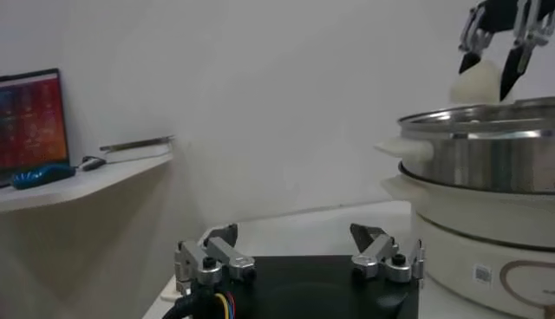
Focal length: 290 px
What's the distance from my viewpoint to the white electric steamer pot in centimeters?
Somewhere near 30.2 cm.

